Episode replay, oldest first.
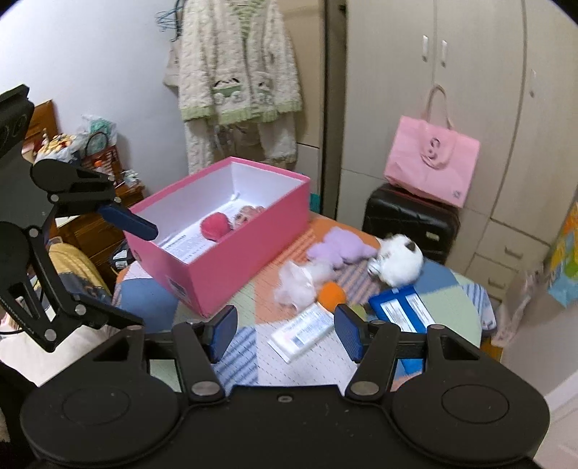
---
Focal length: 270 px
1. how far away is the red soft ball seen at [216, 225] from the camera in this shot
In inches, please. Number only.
19.4
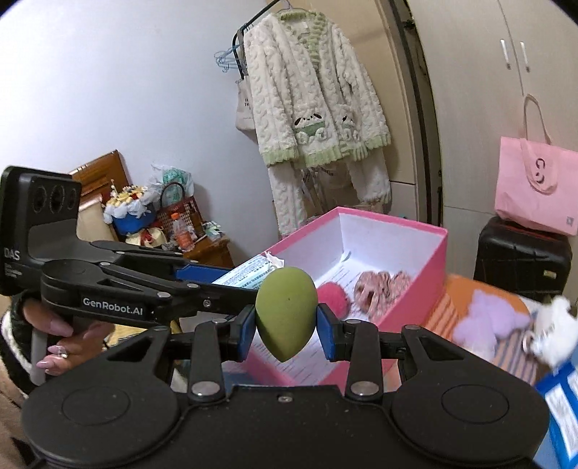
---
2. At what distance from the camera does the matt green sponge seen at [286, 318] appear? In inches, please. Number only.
5.3
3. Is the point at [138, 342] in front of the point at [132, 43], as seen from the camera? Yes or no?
yes
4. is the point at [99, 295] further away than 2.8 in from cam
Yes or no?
yes
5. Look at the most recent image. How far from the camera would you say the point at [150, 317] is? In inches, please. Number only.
4.9
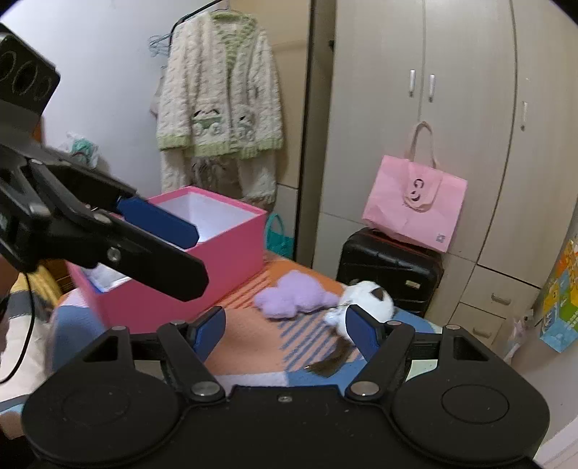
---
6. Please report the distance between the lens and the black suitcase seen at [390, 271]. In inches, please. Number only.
32.4
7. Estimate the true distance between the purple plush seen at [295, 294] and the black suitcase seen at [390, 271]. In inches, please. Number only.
21.8
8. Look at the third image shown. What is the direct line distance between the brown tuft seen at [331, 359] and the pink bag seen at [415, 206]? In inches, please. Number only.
26.6
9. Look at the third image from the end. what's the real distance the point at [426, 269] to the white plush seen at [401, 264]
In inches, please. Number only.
4.2
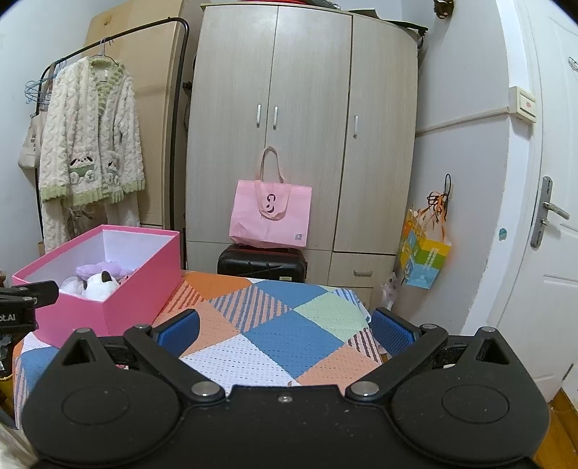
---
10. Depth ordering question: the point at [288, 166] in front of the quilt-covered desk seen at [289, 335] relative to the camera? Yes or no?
no
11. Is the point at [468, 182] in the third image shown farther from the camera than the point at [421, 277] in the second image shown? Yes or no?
yes
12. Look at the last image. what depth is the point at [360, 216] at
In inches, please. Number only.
48.0
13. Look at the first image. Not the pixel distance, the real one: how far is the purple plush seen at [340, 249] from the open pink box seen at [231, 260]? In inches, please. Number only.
7.2
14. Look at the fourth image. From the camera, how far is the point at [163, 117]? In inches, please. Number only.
44.1
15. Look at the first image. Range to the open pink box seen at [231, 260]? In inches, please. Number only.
14.6
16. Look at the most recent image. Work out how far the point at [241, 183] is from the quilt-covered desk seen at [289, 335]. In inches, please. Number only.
32.4
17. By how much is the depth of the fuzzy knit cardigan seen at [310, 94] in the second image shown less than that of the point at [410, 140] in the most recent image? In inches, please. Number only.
10.1
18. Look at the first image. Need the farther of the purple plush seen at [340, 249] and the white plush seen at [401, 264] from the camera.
purple plush
